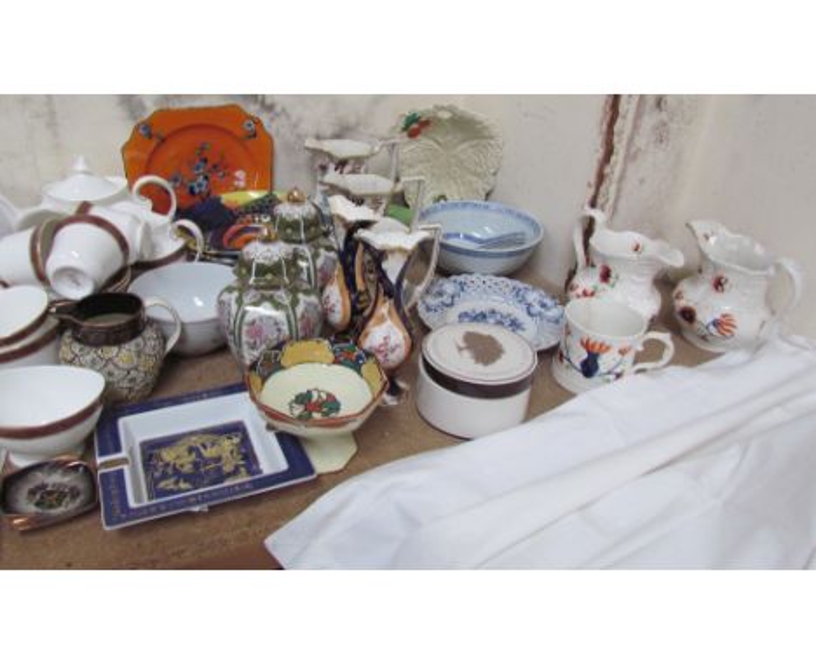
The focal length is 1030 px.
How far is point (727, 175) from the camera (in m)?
1.45
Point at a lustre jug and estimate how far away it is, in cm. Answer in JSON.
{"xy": [731, 292], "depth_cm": 132.6}
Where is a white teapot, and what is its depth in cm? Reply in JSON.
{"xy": [81, 194], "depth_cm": 126.5}
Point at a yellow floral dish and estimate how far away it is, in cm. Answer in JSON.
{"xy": [318, 396], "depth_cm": 113.8}
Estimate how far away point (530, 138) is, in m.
1.51
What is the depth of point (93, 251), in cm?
114.8
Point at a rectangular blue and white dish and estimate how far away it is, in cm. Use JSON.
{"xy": [189, 455], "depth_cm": 110.7}
